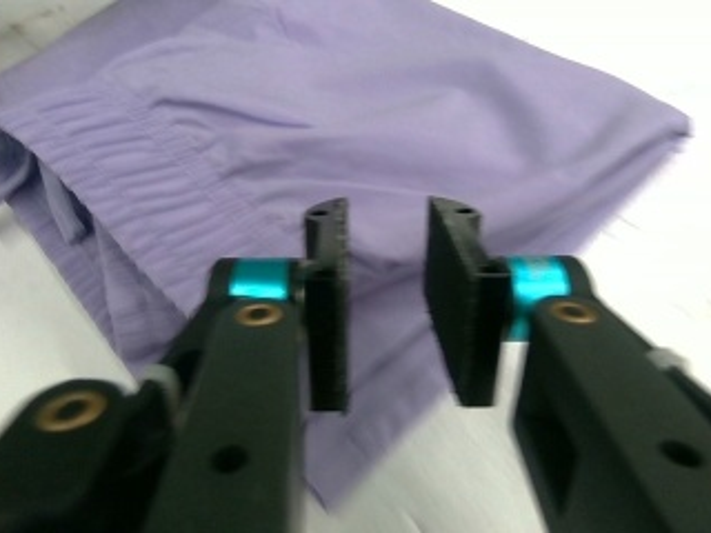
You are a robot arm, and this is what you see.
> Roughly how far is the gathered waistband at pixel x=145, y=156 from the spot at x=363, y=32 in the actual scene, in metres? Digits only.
0.129
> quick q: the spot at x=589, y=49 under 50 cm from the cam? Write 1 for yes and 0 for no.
1
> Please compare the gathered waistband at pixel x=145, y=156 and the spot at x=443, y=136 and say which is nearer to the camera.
gathered waistband at pixel x=145, y=156
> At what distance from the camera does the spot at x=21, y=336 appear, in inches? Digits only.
5.9
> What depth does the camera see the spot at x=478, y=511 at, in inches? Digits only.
4.7
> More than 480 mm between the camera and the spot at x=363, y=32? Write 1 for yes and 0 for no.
0
